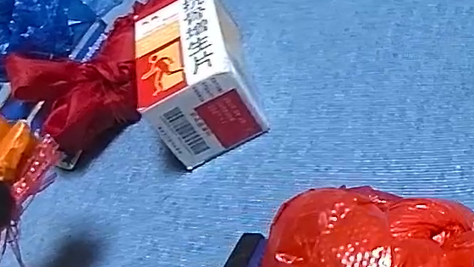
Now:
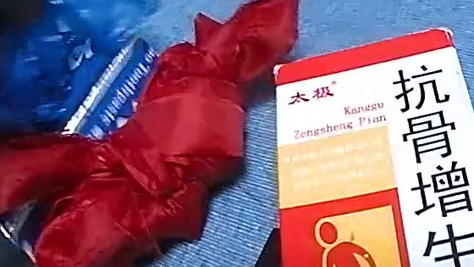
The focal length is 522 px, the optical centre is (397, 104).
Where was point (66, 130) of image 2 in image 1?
[69, 57]
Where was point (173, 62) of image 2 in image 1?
[121, 22]
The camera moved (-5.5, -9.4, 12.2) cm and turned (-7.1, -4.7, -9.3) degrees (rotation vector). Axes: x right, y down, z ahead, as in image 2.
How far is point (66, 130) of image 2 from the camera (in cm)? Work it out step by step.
Match in image 1: (69, 57)
Lens distortion: too large to triangulate
Estimated depth ≈ 14.0 cm
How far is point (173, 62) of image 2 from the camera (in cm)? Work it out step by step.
Match in image 1: (121, 22)
Lens distortion: too large to triangulate
Estimated depth ≈ 16.1 cm
